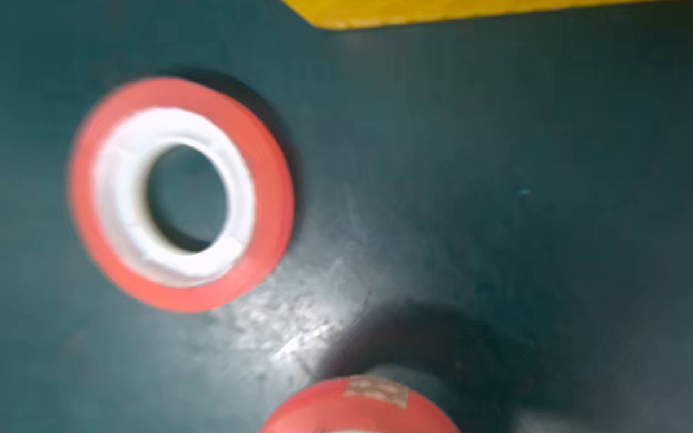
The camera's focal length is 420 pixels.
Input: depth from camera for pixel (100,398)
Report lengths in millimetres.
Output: 131 mm
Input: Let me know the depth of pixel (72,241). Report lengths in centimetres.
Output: 13 cm
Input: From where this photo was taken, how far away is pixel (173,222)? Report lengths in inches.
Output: 5 in
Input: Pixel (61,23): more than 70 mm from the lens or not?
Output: Yep
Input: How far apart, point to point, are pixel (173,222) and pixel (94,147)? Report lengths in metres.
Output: 0.02 m
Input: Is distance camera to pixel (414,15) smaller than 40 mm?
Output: Nope
